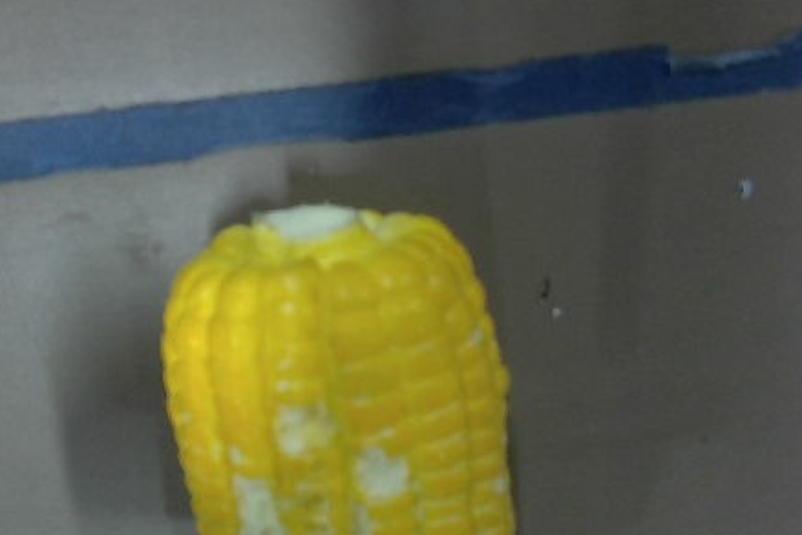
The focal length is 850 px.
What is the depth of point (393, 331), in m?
0.11
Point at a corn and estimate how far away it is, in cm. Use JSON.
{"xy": [337, 380], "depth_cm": 11.2}
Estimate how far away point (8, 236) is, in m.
0.15
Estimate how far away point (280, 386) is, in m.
0.11
